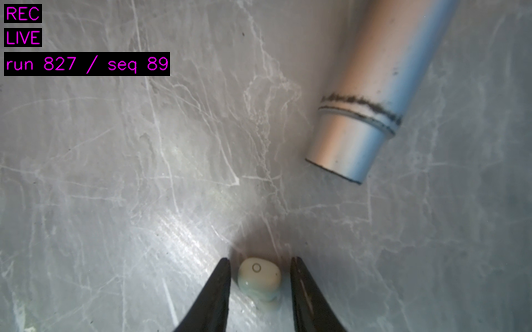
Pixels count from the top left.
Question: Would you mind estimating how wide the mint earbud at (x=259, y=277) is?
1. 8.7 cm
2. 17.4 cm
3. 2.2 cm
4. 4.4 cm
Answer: 3. 2.2 cm

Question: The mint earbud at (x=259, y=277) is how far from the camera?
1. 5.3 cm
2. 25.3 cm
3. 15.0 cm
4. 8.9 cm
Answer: 4. 8.9 cm

